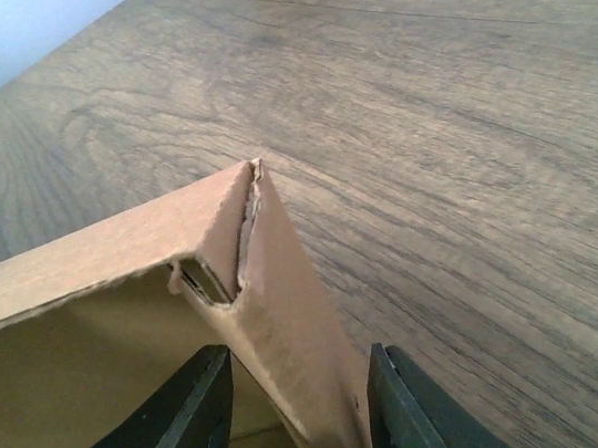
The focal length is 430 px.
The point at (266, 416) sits 14.6 centimeters from the camera.
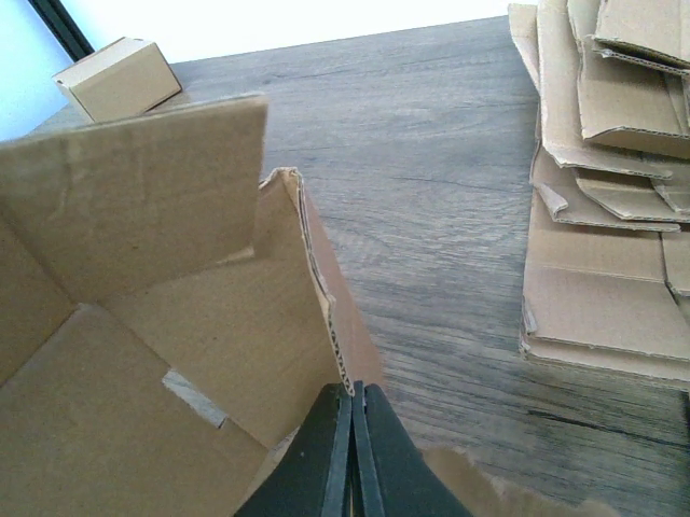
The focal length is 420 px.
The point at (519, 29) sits 31.0 centimeters from the camera.
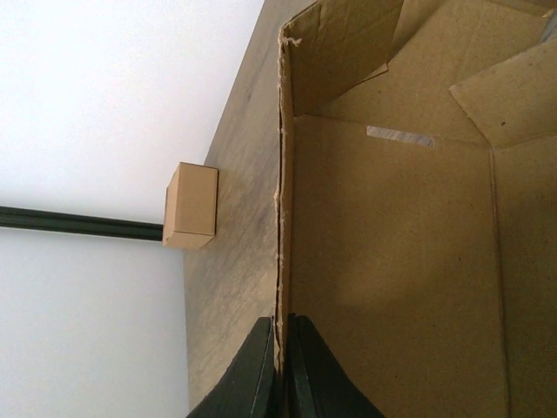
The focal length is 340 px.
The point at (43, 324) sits 57.2 centimeters from the camera.
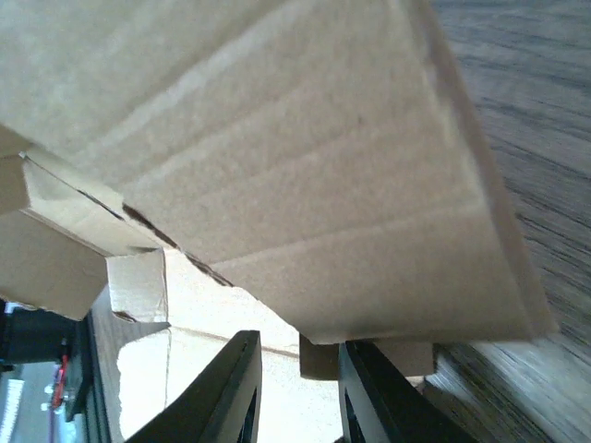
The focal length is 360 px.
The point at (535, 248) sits 8.8 centimeters from the camera.
